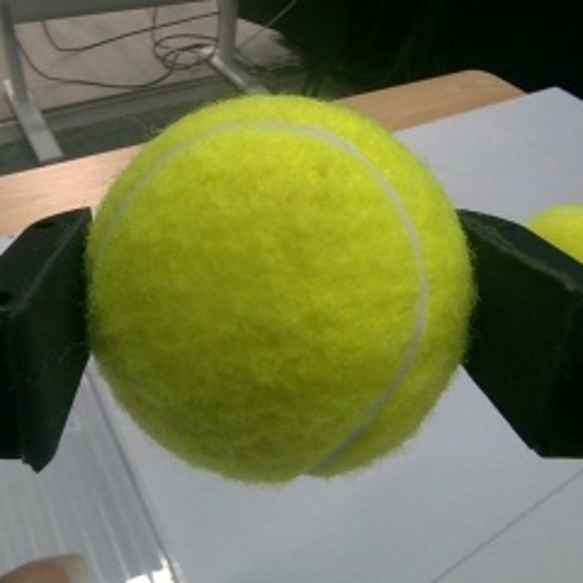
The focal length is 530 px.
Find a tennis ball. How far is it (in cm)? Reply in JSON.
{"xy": [280, 268], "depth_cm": 7.9}
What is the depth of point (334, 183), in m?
0.08
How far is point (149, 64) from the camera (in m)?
2.12
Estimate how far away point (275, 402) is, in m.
0.08
